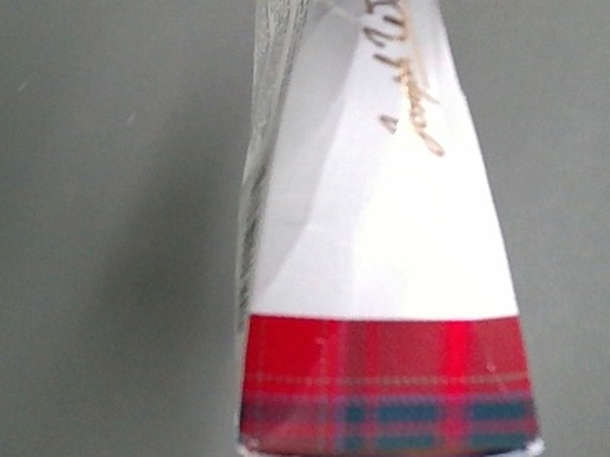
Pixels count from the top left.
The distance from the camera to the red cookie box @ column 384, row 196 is 4.6 in.
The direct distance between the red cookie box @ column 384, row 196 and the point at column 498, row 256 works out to 0.9 in.
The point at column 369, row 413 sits 4.2 in from the camera.
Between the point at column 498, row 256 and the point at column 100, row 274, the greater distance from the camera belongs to the point at column 100, row 274.
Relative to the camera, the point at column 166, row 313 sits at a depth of 19.9 in.
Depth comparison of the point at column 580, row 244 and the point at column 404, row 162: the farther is the point at column 580, row 244.
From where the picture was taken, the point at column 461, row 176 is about 4.6 in away.
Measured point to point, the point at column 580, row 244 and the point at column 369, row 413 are 17.8 in apart.
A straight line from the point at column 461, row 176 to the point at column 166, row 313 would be 16.5 in long.
